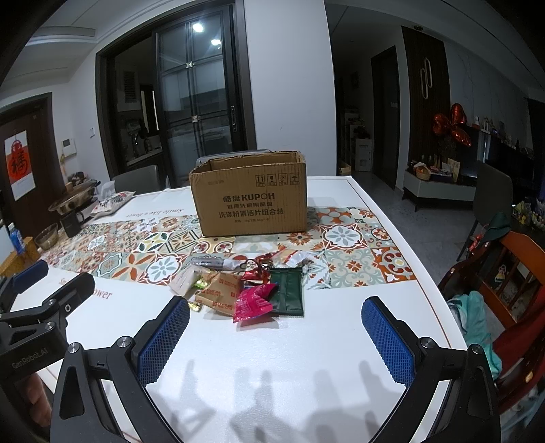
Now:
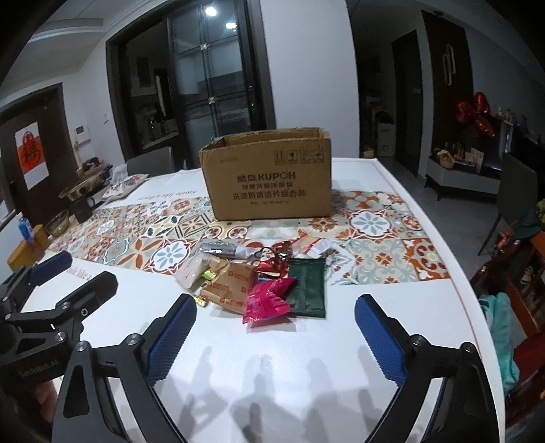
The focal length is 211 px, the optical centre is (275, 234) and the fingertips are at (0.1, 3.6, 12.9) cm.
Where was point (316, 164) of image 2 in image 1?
[293, 185]
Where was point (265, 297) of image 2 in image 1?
[252, 299]
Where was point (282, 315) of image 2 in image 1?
[266, 313]
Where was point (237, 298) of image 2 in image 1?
[227, 302]
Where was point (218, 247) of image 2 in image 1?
[207, 260]
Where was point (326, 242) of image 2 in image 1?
[302, 254]
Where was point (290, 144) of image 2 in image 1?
[269, 168]
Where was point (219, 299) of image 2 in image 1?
[212, 303]
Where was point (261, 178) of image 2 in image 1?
[244, 198]
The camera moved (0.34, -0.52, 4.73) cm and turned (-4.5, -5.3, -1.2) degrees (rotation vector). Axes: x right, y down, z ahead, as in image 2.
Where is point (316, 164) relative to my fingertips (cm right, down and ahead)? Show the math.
Same point in image 1: (293, 185)
Lens distortion: small
With the camera's turn undone = (293, 185) rotated by (4.5, 5.3, 1.2) degrees = (315, 167)
Parallax in y = 167 - 164 = 3 px, too small to triangulate
Depth by eye ≈ 32.9 cm
Right of the camera ≈ 6.8 cm
Down from the camera ≈ -11.7 cm
From the fingertips = (right, down, depth) - fingertips = (6.8, -11.7, 32.9) - (0.1, 3.6, 12.9) = (6.7, -15.3, 20.0) cm
Would the fingertips close on that exact spot? no
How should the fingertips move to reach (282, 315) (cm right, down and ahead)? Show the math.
Same point in image 1: (266, 313)
Lens distortion: too large to triangulate
Depth by eye ≈ 23.7 cm
Right of the camera ≈ 0.8 cm
Down from the camera ≈ 9.5 cm
From the fingertips = (right, down, depth) - fingertips = (0.8, 9.5, 23.7) - (0.1, 3.6, 12.9) = (0.7, 5.9, 10.8) cm
Would the fingertips close on that exact spot? no
